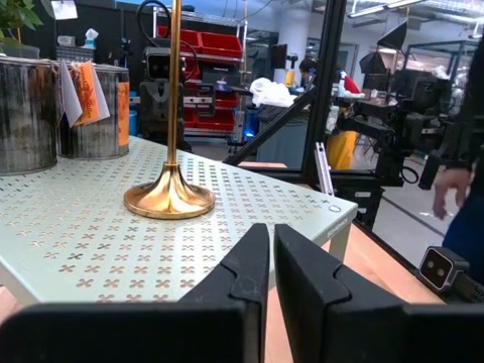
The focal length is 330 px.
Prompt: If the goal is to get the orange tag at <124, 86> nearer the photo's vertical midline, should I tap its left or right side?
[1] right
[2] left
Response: 2

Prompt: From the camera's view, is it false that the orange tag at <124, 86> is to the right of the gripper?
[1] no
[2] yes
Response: 2

